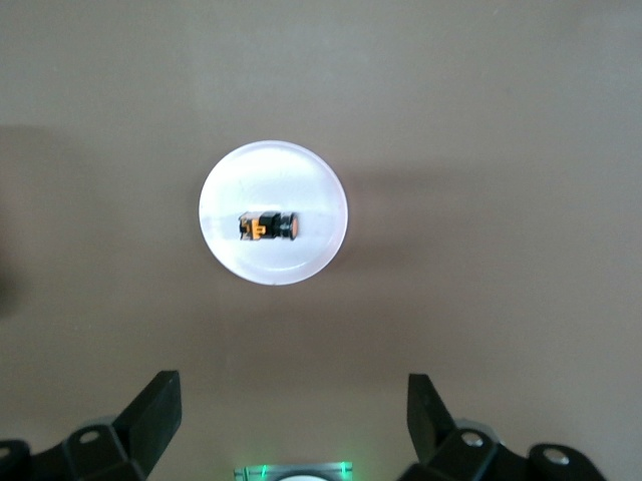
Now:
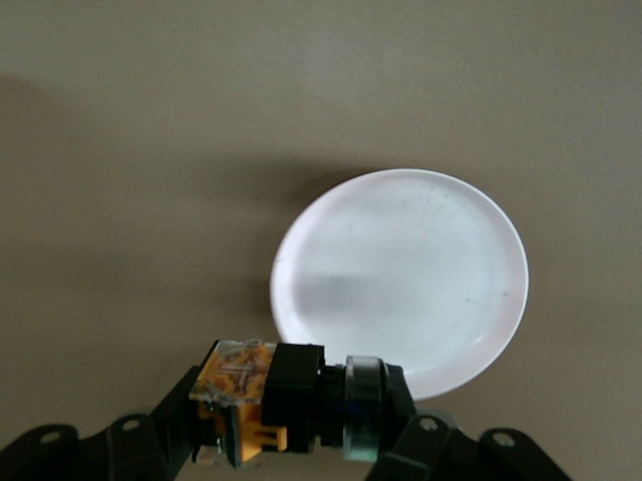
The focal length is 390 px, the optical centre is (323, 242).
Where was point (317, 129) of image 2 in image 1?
[209, 128]
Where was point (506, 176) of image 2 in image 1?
[322, 138]
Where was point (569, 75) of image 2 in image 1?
[341, 75]
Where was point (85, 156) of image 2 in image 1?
[80, 165]
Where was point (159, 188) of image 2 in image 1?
[126, 177]
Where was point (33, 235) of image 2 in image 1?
[56, 218]
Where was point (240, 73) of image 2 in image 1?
[159, 103]
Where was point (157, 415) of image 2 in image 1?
on the gripper
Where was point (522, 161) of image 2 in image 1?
[329, 127]
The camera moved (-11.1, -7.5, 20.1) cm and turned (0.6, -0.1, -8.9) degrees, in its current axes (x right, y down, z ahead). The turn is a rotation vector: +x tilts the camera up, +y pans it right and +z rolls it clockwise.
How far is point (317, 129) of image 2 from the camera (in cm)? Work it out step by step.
Same point in image 1: (209, 128)
Lens distortion: small
With the camera's turn undone = (209, 128) rotated by (-0.6, 0.1, 8.9) degrees = (229, 116)
Shift in x = 229 - 317 = -88 px
Pixels from centre = 229 - 323 = -94 px
Depth = (focal length · move right - pixels from centre · move ahead) / shift = (390 · (-11.1) - (-94) · 20.1) / (-88) = (-4329 - (-1889.4)) / (-88) = -2439.6 / (-88) = 27.7 cm
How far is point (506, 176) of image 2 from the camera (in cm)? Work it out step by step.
Same point in image 1: (322, 138)
Lens distortion: small
With the camera's turn undone = (322, 138) rotated by (-0.6, 0.1, 8.9) degrees = (338, 143)
Shift in x = 338 - 506 = -168 px
Pixels from centre = 338 - 323 = 15 px
Depth = (focal length · move right - pixels from centre · move ahead) / shift = (390 · (-11.1) - 15 · 20.1) / (-168) = (-4329 - 301.5) / (-168) = -4630.5 / (-168) = 27.6 cm
